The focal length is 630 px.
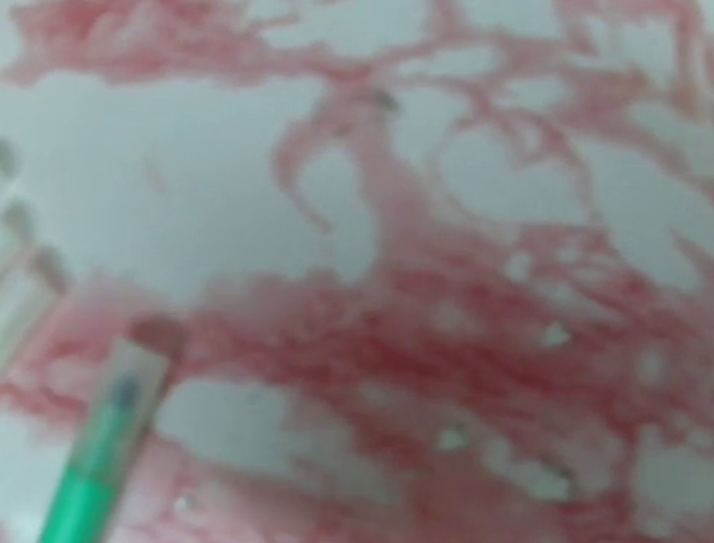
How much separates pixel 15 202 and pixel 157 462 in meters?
0.086

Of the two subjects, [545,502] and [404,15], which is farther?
[404,15]

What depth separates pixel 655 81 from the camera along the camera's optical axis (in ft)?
0.523

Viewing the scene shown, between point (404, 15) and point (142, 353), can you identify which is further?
point (404, 15)

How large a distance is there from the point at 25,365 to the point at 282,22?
120 millimetres

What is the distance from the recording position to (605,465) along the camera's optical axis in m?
0.144

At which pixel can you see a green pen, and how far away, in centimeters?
[78,508], 13.3 centimeters

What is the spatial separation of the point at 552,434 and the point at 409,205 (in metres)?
0.068

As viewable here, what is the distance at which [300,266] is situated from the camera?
0.502 feet

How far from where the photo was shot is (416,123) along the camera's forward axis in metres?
0.158

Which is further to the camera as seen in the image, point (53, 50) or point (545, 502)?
point (53, 50)

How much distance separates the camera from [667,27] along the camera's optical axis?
16.2cm

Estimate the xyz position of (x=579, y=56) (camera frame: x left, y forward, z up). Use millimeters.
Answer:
(-66, 161, 62)

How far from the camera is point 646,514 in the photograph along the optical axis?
0.141m

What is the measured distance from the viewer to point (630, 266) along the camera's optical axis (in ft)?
0.497

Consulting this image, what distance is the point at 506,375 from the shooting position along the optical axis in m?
0.148

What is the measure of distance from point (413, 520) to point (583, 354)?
0.059 meters

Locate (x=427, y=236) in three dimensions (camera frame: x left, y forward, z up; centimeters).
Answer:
(-1.7, 15.4, 0.9)
